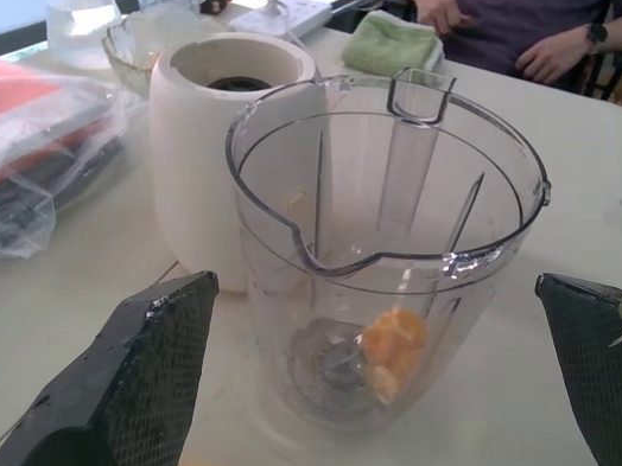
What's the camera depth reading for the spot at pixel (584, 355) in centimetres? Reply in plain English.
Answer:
The camera sees the spot at pixel (584, 355) at a depth of 8.0 cm.
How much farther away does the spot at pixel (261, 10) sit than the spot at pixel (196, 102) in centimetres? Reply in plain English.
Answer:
From the camera, the spot at pixel (261, 10) is more distant than the spot at pixel (196, 102) by 45.5 cm.
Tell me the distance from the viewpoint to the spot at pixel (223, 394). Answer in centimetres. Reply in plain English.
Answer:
The spot at pixel (223, 394) lies at roughly 29.7 cm from the camera.
